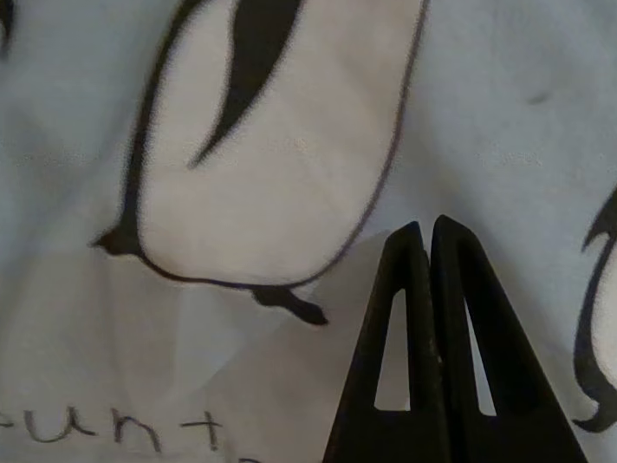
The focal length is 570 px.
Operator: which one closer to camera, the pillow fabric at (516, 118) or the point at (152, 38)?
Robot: the pillow fabric at (516, 118)
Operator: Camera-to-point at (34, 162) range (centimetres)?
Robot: around 15.8 centimetres
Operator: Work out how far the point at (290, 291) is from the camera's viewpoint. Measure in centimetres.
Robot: around 13.7 centimetres
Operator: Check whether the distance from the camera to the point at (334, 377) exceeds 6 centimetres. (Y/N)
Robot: Y
